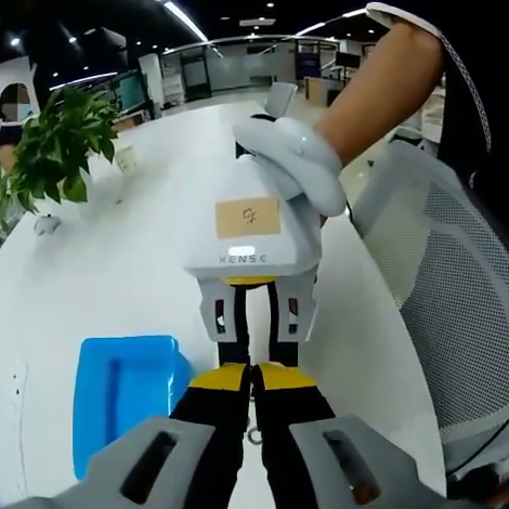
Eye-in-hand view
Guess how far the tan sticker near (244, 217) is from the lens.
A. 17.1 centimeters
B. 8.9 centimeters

B

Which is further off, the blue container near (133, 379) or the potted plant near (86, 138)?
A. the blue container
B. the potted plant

B

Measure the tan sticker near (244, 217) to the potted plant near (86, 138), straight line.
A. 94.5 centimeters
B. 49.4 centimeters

B

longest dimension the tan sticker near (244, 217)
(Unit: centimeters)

2.5 centimeters

